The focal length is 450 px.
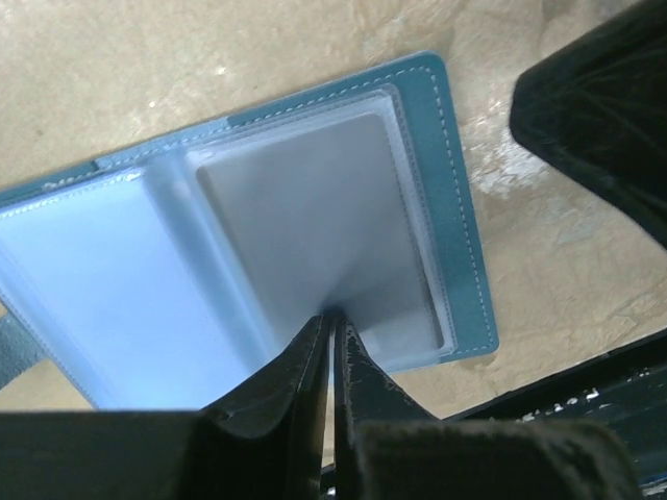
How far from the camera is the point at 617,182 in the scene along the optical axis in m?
0.064

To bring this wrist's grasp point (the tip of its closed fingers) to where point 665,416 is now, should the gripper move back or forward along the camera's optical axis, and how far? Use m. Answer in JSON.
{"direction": "forward", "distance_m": 0.021}

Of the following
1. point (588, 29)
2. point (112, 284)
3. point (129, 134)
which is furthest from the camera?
point (112, 284)

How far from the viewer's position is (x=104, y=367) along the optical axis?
0.558 ft

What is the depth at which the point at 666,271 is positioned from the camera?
14.2 centimetres

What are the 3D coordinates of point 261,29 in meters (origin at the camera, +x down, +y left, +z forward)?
(-0.056, 0.018, 0.115)

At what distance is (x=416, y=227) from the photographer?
136 millimetres

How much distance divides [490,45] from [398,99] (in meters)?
0.027

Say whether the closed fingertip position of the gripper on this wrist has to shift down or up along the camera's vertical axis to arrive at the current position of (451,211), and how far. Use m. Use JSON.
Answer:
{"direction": "up", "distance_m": 0.037}

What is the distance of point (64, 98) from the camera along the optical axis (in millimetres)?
127

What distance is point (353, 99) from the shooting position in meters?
0.120

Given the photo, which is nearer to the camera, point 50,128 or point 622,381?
point 50,128

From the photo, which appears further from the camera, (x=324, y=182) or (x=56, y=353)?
(x=56, y=353)

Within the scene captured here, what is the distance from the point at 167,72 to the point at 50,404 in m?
0.153

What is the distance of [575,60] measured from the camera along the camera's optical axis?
6.3 cm

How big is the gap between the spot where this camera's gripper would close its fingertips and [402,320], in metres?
0.025

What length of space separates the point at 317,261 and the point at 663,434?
16.0 centimetres

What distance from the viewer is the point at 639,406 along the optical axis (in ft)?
0.551

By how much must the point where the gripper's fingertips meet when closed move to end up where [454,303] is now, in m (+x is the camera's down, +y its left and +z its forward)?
(-0.007, -0.042, 0.002)

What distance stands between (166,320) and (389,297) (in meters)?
0.077

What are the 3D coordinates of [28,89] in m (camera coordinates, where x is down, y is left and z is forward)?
(-0.044, 0.084, 0.127)

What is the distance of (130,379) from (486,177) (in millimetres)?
147

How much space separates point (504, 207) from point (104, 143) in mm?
120

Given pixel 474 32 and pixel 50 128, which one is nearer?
pixel 474 32

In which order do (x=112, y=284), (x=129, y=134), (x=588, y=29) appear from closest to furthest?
(x=588, y=29) → (x=129, y=134) → (x=112, y=284)

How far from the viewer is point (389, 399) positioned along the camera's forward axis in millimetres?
81

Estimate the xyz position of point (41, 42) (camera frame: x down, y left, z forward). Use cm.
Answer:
(-5.4, 7.6, 12.1)
